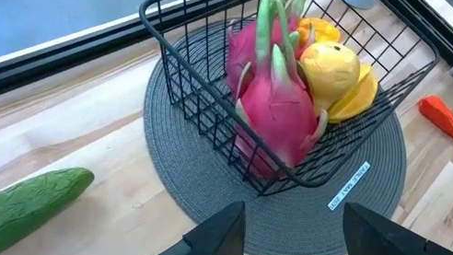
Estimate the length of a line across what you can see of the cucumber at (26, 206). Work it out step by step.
True span ~ 4.0 cm
Opposite edges: (13, 185), (39, 227)
Apparent span = sqrt((39 - 13)**2 + (227 - 185)**2) = 49 px
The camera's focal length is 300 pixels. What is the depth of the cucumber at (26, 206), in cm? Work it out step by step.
Distance = focal length * true span / apparent span = 300 * 4.0 / 49 = 24.5 cm
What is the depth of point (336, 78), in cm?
32.2
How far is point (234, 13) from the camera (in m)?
0.45
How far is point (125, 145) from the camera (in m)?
0.32
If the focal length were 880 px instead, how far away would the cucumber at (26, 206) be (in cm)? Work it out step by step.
Distance = focal length * true span / apparent span = 880 * 4.0 / 49 = 71.8 cm
